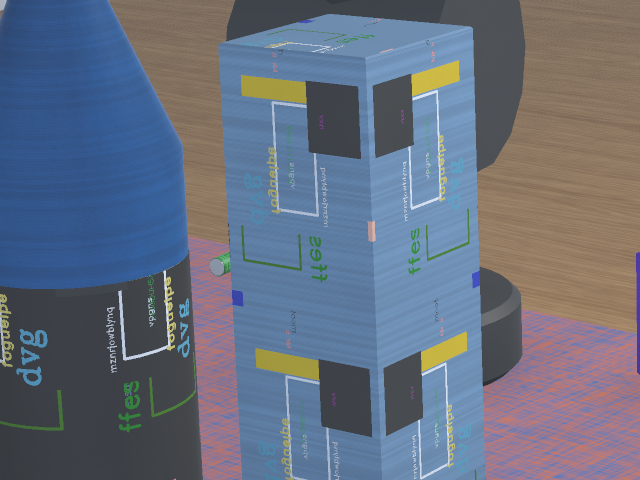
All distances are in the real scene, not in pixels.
point column 130, row 10 to point column 417, row 456 straight line:
5415 millimetres.
foreground pick, point column 485, row 265 vs point column 180, row 373:
Point column 180, row 373.
closer to camera (point column 90, row 476 vs point column 613, row 366):
Point column 90, row 476.
